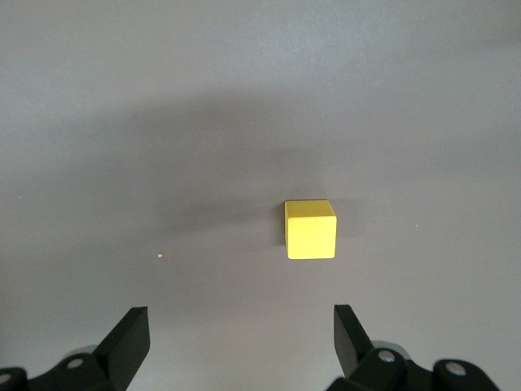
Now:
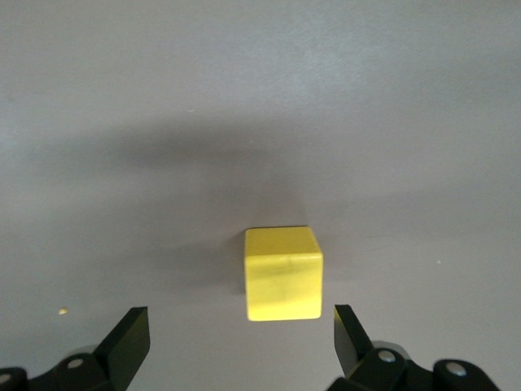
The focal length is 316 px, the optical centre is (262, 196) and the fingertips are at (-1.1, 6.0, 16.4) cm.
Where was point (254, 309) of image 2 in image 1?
[291, 252]
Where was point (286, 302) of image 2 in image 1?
[313, 248]
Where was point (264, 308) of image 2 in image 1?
[299, 251]
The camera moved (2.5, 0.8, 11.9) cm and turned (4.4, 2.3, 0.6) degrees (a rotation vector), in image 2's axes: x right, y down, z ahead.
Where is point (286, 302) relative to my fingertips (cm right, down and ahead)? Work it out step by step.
Match in image 1: (313, 248)
Lens distortion: small
Corrected for the turn = (313, 248) rotated by (-4.4, -2.3, -0.6) degrees = (301, 272)
Parallax in y = 272 - 302 = -30 px
Pixels from centre = 272 - 196 = 76 px
Depth = (focal length * move down - pixels from centre * move ahead) / parallax = (316 * 0.8 - 76 * 11.9) / (-30) = (252.8 - 904.4) / (-30) = -651.6 / (-30) = 21.7 cm
Right of the camera = (x - centre x) * depth / focal length = (286 - 262) * 21.7 / 316 = 1.6 cm
Down from the camera = (y - centre y) * depth / focal length = (302 - 196) * 21.7 / 316 = 7.3 cm
From the fingertips = (right, down, depth) - fingertips = (1.6, 7.3, 21.7) - (-1.1, 6.0, 16.4) = (2.7, 1.3, 5.3) cm
Would closing now pinch that exact spot? no
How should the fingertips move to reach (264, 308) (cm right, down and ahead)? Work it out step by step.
Match in image 1: (299, 251)
Lens distortion: small
Corrected for the turn = (299, 251) rotated by (-4.4, -2.3, -0.6) degrees = (287, 276)
Parallax in y = 276 - 308 = -32 px
Pixels from centre = 276 - 196 = 80 px
Depth = (focal length * move down - pixels from centre * move ahead) / parallax = (316 * 0.8 - 80 * 11.9) / (-32) = (252.8 - 952) / (-32) = -699.2 / (-32) = 21.9 cm
Right of the camera = (x - centre x) * depth / focal length = (264 - 262) * 21.9 / 316 = 0.1 cm
Down from the camera = (y - centre y) * depth / focal length = (308 - 196) * 21.9 / 316 = 7.8 cm
From the fingertips = (right, down, depth) - fingertips = (0.1, 7.8, 21.9) - (-1.1, 6.0, 16.4) = (1.2, 1.8, 5.5) cm
Would closing now pinch that exact spot? no
